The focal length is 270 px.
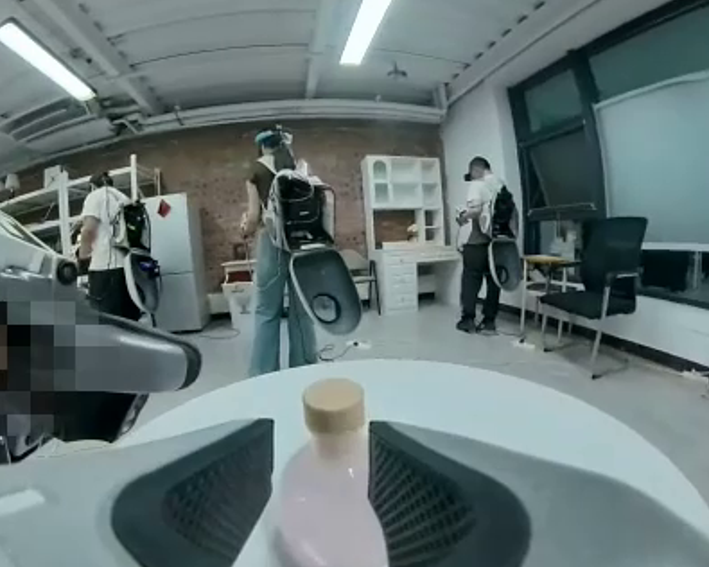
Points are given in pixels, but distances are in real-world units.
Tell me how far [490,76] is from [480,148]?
0.814m

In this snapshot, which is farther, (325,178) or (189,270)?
(325,178)

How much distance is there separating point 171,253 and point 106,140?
192.4 centimetres

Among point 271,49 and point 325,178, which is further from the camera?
point 325,178

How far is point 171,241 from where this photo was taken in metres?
2.386

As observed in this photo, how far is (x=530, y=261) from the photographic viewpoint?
2.045 metres

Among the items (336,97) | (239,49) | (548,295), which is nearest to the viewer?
(548,295)

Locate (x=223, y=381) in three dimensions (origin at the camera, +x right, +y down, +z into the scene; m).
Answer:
(-0.868, 0.658, 1.624)

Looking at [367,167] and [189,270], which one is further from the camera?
[367,167]

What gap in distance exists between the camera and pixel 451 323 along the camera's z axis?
2.605 m

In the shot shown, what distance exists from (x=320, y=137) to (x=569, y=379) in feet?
11.275

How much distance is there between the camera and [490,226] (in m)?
2.202

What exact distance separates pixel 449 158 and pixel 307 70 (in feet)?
6.878

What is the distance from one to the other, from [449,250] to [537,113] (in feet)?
6.058

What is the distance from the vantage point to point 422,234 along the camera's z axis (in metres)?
3.400

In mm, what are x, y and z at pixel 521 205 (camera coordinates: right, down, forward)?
(1861, -865, 2783)

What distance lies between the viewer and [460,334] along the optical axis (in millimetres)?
2282

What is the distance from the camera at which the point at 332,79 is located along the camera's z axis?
2819mm

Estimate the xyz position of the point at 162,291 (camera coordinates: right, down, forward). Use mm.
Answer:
(-1991, 74, 2423)

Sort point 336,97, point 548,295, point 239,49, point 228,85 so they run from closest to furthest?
point 548,295 < point 239,49 < point 228,85 < point 336,97

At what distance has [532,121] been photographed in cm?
253.9

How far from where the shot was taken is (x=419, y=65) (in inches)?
103.82

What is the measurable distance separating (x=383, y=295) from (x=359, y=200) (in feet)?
4.208
